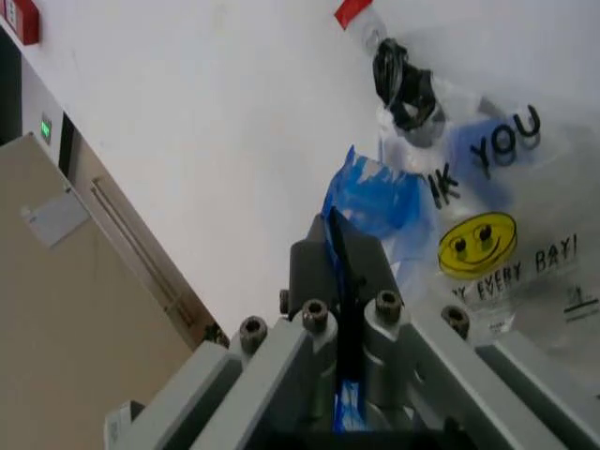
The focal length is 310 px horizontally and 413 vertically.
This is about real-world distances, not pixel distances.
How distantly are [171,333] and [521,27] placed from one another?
84.57 inches

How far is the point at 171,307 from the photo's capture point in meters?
3.236

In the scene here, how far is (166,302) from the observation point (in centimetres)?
331.9

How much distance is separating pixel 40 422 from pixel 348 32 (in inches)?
77.23

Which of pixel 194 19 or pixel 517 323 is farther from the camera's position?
pixel 194 19

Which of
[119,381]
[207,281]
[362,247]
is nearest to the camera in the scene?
[362,247]

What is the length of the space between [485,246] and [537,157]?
0.107 meters

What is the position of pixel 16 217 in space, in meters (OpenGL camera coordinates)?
(-1.621, 0.043, -1.751)

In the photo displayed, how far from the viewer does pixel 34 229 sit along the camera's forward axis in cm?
178.3

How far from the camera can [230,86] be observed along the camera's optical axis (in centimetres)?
60.3

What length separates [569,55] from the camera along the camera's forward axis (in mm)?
362

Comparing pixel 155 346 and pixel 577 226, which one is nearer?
pixel 577 226

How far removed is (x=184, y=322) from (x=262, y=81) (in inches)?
119.37

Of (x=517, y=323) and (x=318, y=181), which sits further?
(x=318, y=181)

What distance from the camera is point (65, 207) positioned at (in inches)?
75.56

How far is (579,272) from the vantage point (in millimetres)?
407

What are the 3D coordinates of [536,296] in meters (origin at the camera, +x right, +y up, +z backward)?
(0.346, -0.075, -0.432)

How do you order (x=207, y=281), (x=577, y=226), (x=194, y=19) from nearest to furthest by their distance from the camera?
(x=577, y=226)
(x=194, y=19)
(x=207, y=281)

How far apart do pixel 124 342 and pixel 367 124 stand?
6.258 feet

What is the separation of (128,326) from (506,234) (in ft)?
6.770

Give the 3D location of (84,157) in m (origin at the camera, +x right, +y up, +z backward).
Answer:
(-2.177, 0.541, -3.114)

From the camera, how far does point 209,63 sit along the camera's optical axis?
0.605 meters

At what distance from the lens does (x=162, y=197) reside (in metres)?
0.834
